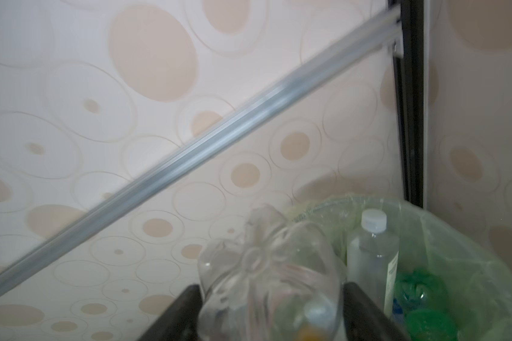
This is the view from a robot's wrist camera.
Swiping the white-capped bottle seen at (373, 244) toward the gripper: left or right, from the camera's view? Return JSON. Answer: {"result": "left"}
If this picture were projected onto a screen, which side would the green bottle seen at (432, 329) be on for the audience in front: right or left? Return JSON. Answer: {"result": "right"}
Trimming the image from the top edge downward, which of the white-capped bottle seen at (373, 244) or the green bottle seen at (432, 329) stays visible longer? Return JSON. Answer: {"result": "the green bottle"}
